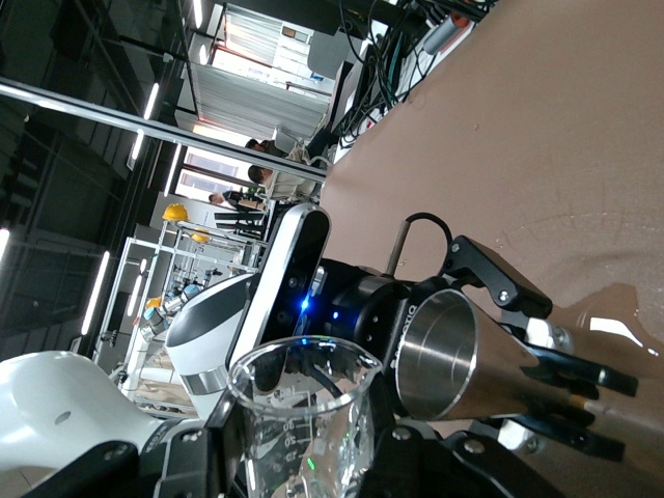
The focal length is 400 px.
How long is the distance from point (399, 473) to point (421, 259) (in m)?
0.470

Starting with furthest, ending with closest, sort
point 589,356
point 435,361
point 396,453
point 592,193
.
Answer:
point 592,193, point 589,356, point 435,361, point 396,453

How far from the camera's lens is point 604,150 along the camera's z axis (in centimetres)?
30.1

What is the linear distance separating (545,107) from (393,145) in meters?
0.416

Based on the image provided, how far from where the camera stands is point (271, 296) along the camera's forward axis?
0.243 meters

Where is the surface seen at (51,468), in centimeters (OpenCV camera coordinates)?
(-27.8, 21.4, 39.1)

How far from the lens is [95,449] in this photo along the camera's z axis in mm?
107

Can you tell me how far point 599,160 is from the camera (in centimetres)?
30.3

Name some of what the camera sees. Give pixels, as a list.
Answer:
- beaker (312, 414)
- steel cup (468, 358)

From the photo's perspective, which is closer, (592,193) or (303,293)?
(303,293)

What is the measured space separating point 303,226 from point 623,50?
28.5 cm

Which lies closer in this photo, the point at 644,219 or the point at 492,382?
the point at 492,382

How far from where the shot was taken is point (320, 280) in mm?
276

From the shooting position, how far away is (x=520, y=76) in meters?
0.429

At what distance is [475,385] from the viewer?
12.8cm

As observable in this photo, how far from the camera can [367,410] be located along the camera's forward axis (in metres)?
0.140

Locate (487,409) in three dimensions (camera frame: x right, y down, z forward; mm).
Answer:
(53, 55, 139)

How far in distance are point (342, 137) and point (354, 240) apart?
46.2cm
